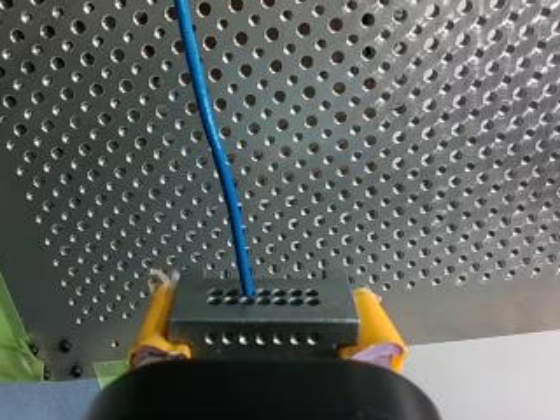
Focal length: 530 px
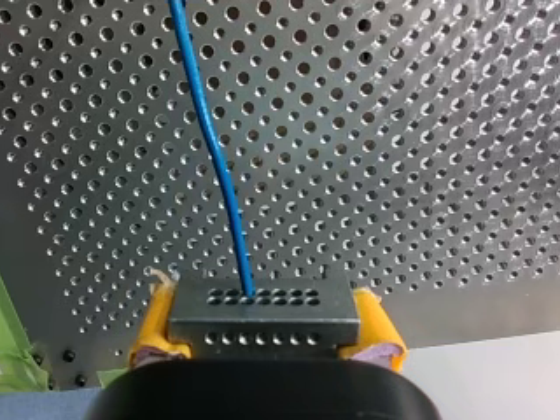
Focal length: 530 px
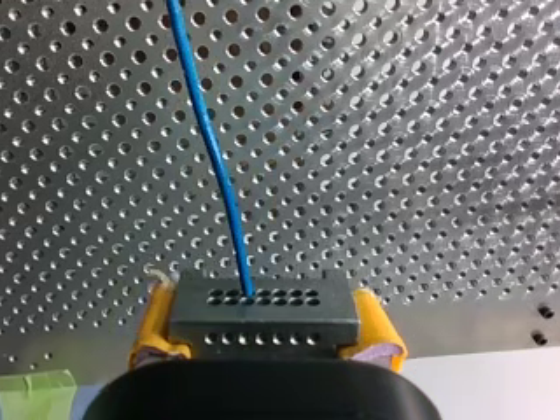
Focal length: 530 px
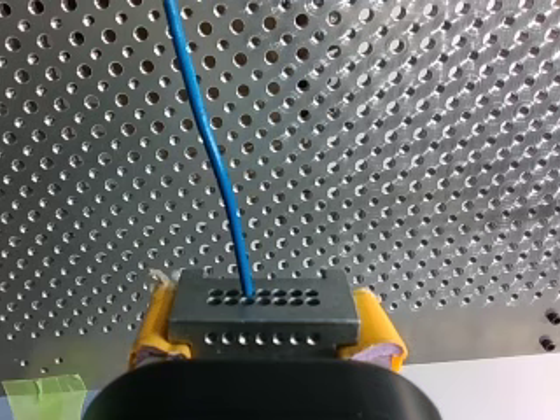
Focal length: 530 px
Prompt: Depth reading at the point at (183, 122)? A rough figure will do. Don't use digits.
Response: Three hundred sixty millimetres

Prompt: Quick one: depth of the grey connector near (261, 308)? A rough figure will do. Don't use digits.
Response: One hundred fourteen millimetres

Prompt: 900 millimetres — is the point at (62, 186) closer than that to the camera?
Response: Yes

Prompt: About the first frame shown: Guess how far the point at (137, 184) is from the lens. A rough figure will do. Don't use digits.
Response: Three hundred eighty-six millimetres

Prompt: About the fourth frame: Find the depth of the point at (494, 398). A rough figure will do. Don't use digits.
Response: Five hundred four millimetres

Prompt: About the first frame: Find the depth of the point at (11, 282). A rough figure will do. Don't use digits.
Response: Four hundred twenty-one millimetres

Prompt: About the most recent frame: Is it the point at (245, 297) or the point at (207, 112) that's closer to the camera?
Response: The point at (245, 297)

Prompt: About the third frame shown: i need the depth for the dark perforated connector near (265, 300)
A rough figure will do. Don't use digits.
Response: One hundred eighteen millimetres

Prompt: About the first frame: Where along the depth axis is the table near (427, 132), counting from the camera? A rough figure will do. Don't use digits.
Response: Three hundred seventy-nine millimetres

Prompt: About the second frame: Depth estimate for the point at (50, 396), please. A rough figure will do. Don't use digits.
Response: Five hundred eighteen millimetres

